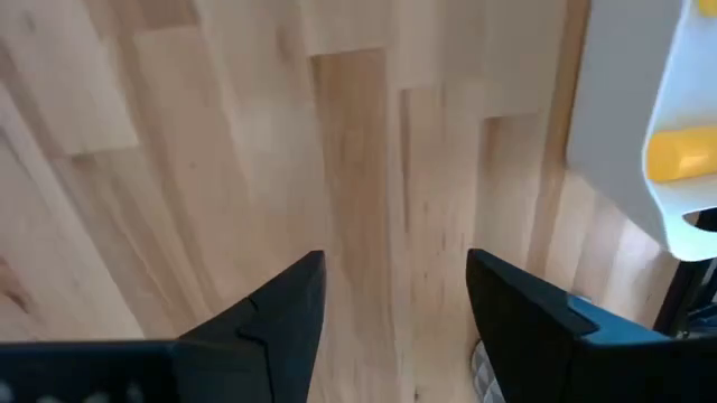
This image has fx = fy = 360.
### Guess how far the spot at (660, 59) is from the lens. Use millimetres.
152

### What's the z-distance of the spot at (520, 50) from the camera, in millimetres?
189

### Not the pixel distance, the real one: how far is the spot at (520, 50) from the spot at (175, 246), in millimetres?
216

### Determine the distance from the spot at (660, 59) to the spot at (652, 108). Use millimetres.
20

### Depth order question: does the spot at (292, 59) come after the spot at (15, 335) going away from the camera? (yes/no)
No

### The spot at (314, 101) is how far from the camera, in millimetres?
181

